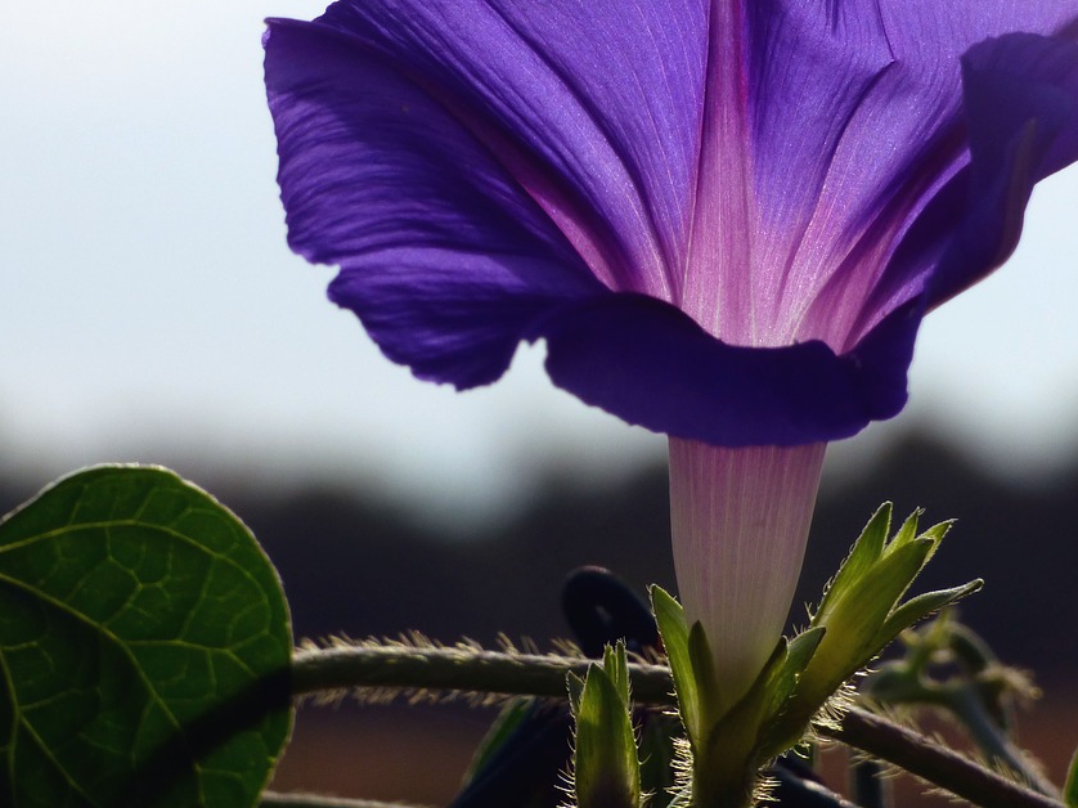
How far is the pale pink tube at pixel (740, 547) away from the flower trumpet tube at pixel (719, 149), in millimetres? Roughly 26 mm.
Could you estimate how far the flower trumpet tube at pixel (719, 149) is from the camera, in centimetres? Its depth is about 18.5 cm.
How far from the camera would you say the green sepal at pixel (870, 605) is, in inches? It's 6.8 in away.
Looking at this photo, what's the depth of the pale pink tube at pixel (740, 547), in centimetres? 17.6 cm from the camera.
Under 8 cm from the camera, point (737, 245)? No.
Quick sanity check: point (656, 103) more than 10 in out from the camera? No.
